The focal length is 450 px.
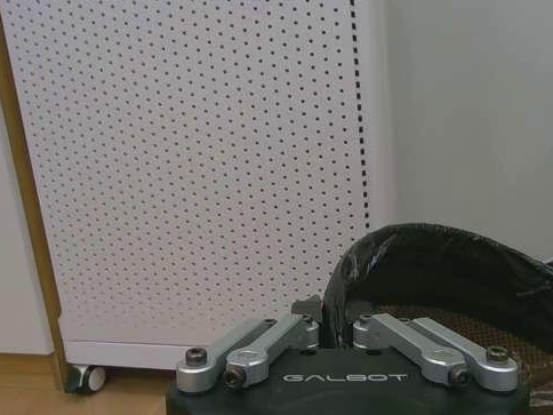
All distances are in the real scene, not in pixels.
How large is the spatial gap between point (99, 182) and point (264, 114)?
10.84 inches

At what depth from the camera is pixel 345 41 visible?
53.4 centimetres

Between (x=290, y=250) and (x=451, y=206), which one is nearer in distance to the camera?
(x=290, y=250)

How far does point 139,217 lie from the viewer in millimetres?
672

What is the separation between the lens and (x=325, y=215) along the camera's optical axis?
1.924 ft

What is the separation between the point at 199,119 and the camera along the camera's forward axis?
2.003 ft

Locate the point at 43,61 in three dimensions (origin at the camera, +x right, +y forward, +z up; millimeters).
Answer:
(-333, 665, 210)

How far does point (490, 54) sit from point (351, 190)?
57.6 cm

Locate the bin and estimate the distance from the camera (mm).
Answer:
(478,286), 269 mm

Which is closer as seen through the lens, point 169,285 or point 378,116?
point 378,116

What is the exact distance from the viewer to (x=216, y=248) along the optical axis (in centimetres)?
64.4

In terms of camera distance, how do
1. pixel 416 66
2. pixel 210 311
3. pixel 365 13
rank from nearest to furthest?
pixel 365 13
pixel 210 311
pixel 416 66

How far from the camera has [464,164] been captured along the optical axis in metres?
0.973

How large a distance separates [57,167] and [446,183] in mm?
772

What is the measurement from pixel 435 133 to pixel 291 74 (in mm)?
535

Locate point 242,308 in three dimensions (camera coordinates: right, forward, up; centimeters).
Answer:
(-4.8, 65.2, -14.4)

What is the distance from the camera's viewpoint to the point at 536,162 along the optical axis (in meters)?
0.927

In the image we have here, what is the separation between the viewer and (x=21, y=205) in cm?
72.8
